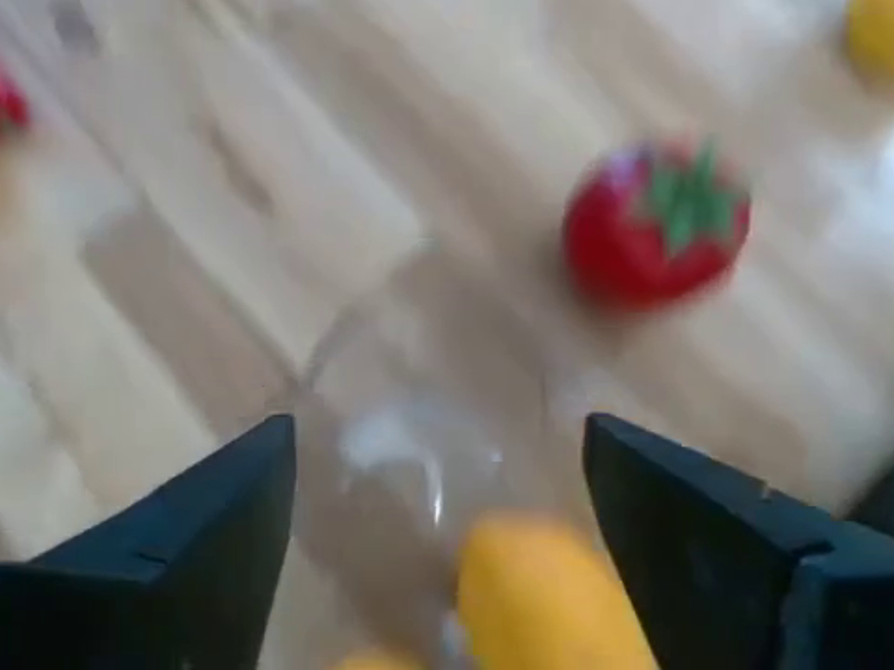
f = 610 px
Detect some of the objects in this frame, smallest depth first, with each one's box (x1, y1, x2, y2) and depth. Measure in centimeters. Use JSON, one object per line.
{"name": "yellow lemon", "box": [458, 512, 656, 670], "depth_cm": 18.3}
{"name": "red tomato", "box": [562, 147, 751, 309], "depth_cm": 21.9}
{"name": "clear glass cup", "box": [292, 251, 590, 668], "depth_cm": 25.9}

